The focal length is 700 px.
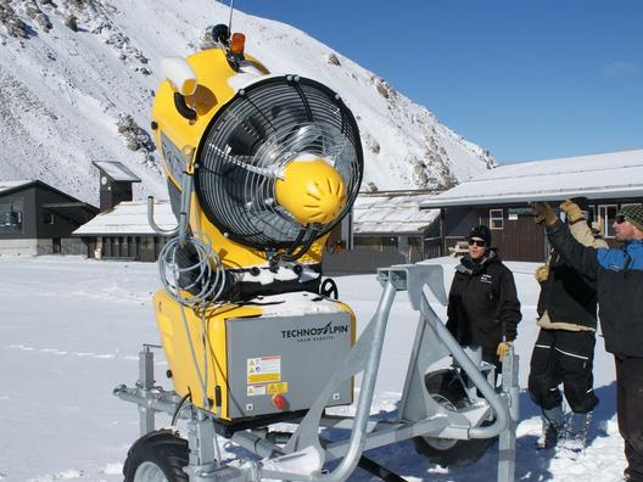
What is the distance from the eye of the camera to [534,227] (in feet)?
81.3

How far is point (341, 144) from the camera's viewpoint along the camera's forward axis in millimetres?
4104

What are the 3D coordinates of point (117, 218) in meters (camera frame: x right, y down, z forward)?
(-12.27, -1.36, 42.33)

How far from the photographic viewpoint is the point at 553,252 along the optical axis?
5610 millimetres

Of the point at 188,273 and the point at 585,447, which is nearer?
the point at 188,273

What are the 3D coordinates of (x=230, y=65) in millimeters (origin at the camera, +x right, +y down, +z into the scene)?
(-536, -1039, 4141)

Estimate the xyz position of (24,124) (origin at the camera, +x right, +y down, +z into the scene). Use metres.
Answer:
(-29.02, -11.39, 69.06)

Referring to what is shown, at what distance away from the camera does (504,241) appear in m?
25.9

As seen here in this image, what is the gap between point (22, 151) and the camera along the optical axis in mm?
66163

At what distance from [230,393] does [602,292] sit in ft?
8.48

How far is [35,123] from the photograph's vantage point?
6986cm

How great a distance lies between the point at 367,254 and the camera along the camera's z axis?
93.8ft

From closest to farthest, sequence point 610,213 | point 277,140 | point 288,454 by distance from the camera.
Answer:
point 288,454 → point 277,140 → point 610,213

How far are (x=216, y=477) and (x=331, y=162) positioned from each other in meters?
1.83

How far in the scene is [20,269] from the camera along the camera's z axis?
101 feet

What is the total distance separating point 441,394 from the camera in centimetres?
465

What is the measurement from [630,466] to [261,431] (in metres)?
2.45

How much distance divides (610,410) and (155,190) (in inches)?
2541

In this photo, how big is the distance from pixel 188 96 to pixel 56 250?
46.0 m

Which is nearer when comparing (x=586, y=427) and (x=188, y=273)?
(x=188, y=273)

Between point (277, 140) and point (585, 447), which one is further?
point (585, 447)

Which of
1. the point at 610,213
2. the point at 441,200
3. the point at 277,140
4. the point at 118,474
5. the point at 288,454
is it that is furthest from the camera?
the point at 441,200

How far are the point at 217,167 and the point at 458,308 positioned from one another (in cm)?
269
